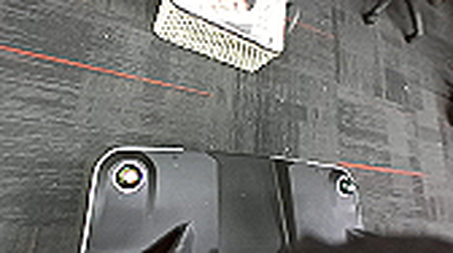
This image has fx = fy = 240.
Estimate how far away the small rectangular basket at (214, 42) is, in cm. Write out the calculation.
Physical size: about 37.5 cm
Edge pixels: (156, 15), (261, 64)
Size in the image = sqrt((261 - 156)^2 + (64 - 15)^2) = 116 px
Distance = focal length * physical size / size in the image = 240 * 37.5 / 116 = 77.6 cm
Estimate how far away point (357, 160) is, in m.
1.107
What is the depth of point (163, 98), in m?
0.762
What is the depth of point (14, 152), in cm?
57.3
